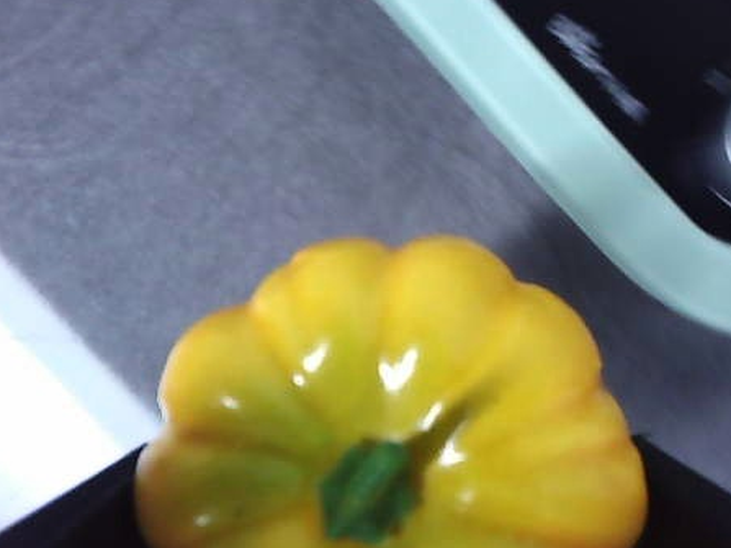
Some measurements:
i need the depth for the pumpkin at pixel (x=394, y=455)
(A) 9.1 cm
(B) 20.5 cm
(C) 13.6 cm
-> A
Which of these is closer to the viewer: pixel (x=702, y=108) or pixel (x=277, y=535)?
(A) pixel (x=702, y=108)
(B) pixel (x=277, y=535)
-> B
Pixel (x=569, y=324) or pixel (x=82, y=337): which one is nearer the camera?
(A) pixel (x=569, y=324)
(B) pixel (x=82, y=337)
-> A
